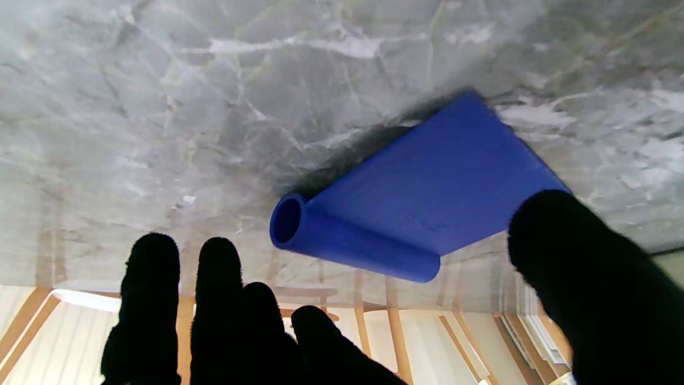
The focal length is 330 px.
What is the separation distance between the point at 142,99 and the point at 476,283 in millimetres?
346

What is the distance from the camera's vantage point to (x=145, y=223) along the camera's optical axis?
0.18 meters

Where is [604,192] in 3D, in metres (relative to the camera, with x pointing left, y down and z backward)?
(-0.127, 0.000, -0.172)

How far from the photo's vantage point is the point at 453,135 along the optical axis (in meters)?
0.12

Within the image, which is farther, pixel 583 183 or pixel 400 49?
pixel 583 183

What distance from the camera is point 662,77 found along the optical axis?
0.338 ft

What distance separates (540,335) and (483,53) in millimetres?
618

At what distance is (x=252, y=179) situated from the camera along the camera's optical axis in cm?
14.2

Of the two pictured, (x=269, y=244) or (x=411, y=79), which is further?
(x=269, y=244)

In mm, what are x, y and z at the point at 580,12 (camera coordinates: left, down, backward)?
(-56, -42, -82)

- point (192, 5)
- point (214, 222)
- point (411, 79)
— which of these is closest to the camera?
point (192, 5)

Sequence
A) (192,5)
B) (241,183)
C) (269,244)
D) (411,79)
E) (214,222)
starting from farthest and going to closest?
(269,244), (214,222), (241,183), (411,79), (192,5)

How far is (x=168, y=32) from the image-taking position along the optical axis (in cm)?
7.7

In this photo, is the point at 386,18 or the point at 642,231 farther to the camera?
the point at 642,231

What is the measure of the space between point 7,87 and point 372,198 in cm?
12.7

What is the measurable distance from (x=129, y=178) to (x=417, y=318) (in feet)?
1.46

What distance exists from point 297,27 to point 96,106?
2.71 inches

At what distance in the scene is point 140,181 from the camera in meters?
0.14

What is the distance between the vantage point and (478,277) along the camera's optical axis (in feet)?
1.08

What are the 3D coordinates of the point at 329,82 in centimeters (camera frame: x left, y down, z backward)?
(0.4, -3.2, -9.6)

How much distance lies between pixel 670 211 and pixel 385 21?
218 millimetres

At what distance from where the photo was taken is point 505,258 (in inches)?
10.83

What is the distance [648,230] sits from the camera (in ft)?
0.74
